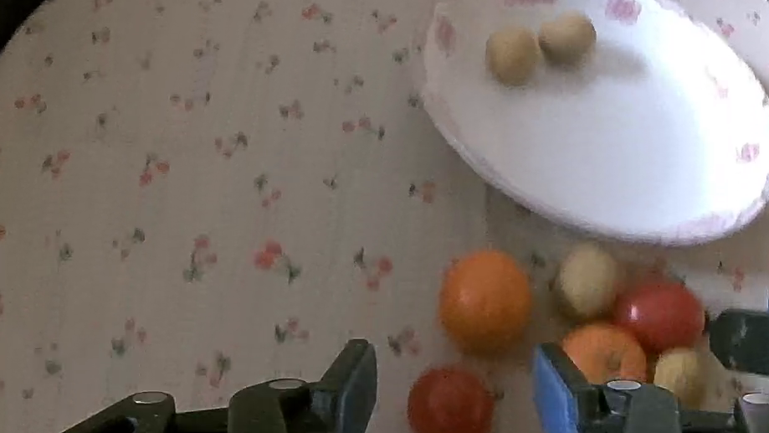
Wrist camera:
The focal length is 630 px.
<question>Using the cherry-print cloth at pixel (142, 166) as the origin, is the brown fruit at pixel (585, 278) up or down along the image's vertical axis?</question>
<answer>Down.</answer>
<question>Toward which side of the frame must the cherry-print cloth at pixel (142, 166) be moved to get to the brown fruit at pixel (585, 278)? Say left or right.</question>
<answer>Right.</answer>
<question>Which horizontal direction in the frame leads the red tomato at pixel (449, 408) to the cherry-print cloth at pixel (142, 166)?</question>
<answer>Left.</answer>
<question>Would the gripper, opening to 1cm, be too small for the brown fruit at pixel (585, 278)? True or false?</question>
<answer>True.</answer>
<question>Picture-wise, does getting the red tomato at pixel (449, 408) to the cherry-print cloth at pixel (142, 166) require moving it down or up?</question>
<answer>Up.</answer>
